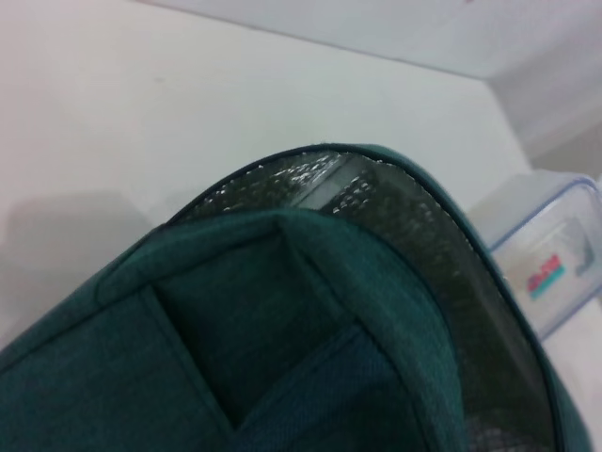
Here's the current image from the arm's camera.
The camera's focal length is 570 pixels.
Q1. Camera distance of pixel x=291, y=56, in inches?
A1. 21.6 in.

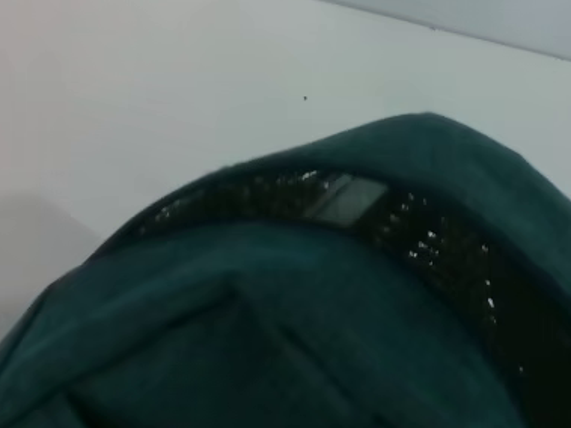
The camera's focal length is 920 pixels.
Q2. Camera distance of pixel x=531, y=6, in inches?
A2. 22.3 in.

